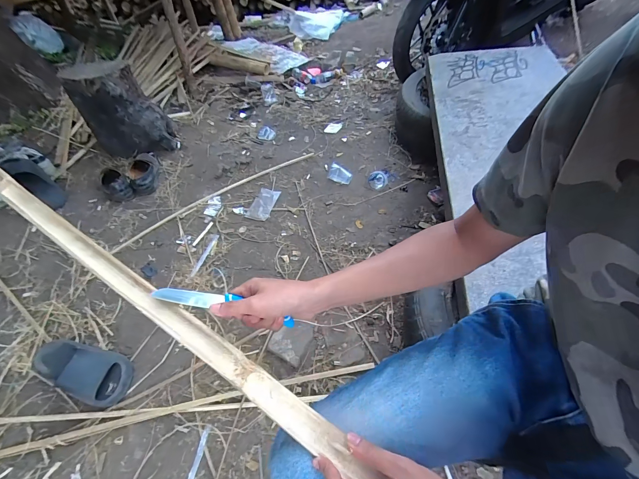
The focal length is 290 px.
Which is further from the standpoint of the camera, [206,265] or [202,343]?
[206,265]

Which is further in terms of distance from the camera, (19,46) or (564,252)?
(19,46)

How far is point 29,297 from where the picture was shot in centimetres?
93.7

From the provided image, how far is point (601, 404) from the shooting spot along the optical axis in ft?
0.858

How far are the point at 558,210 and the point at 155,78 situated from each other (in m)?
2.016

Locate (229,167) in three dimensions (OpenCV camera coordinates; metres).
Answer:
(-0.383, -0.304, 1.247)

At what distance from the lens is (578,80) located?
20.4 cm

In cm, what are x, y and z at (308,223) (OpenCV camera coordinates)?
(-4.2, -5.9, 109.4)

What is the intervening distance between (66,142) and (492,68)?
1.849 m

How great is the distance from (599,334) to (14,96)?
7.303 feet

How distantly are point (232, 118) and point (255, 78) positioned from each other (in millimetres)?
437

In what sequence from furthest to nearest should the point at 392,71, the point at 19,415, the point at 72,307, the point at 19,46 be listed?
1. the point at 392,71
2. the point at 19,46
3. the point at 72,307
4. the point at 19,415

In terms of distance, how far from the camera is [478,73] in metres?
1.124

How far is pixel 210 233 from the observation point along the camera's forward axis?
1089 mm

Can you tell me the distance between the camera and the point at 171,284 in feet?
3.179

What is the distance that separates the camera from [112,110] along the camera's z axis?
1.173m

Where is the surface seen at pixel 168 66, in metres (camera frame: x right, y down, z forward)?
(-0.838, -0.963, 1.635)

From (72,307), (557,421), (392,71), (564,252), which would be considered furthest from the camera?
(392,71)

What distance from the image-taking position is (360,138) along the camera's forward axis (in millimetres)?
1367

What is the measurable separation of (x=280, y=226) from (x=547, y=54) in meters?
1.210

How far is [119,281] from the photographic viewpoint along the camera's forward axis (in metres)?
0.393

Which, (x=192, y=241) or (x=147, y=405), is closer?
(x=147, y=405)

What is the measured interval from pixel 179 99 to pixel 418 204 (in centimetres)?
137.0
